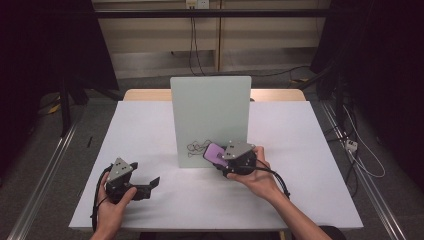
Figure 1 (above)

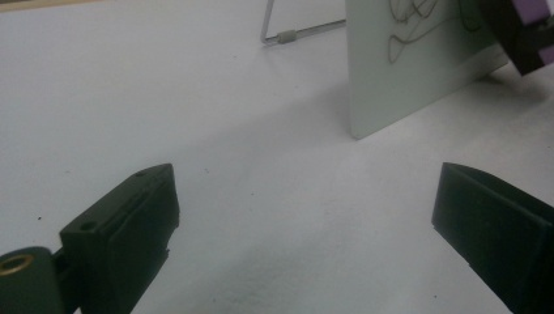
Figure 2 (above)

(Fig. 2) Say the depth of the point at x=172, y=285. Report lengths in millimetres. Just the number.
125
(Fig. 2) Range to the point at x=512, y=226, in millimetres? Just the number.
64
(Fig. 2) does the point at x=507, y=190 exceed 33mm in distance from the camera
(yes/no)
yes
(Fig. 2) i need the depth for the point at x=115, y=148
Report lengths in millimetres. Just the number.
179
